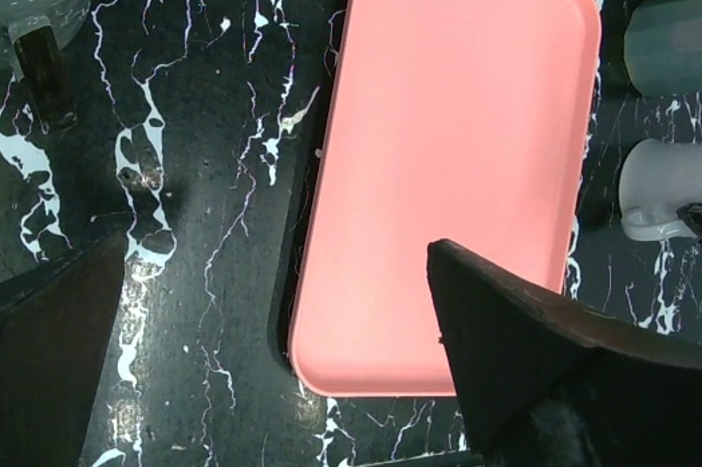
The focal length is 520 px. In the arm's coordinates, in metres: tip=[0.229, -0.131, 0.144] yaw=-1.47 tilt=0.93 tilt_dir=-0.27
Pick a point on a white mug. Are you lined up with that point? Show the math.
White mug: at (659, 190)
Going straight down, the gripper lands at: (164, 212)
Error right in the image ≈ 0.381 m
Error up in the image ≈ 0.010 m
Image right, in the arm's axes = (cos(yaw), sin(yaw)) = (cos(-1.47), sin(-1.47)) = (0.101, -0.995)
Image up, in the arm's axes = (-sin(yaw), cos(yaw)) = (0.995, 0.101)
Move = error right × image right + error up × image up = 0.381 × (0.101, -0.995) + 0.010 × (0.995, 0.101) = (0.048, -0.378) m
Target = tip + move = (0.229, -0.131) + (0.048, -0.378) = (0.277, -0.509) m
Distance to move = √(0.048² + (-0.378)²) = 0.381 m
Lined up (within 0.02 m)? 0.381 ≥ 0.02, so no
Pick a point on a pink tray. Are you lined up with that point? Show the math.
Pink tray: at (457, 123)
Going straight down, the gripper lands at: (164, 212)
Error right in the image ≈ 0.196 m
Error up in the image ≈ 0.056 m
Image right, in the arm's axes = (cos(yaw), sin(yaw)) = (cos(-1.47), sin(-1.47)) = (0.101, -0.995)
Image up, in the arm's axes = (-sin(yaw), cos(yaw)) = (0.995, 0.101)
Move = error right × image right + error up × image up = 0.196 × (0.101, -0.995) + 0.056 × (0.995, 0.101) = (0.076, -0.189) m
Target = tip + move = (0.229, -0.131) + (0.076, -0.189) = (0.305, -0.320) m
Distance to move = √(0.076² + (-0.189)²) = 0.204 m
Lined up (within 0.02 m)? 0.204 ≥ 0.02, so no
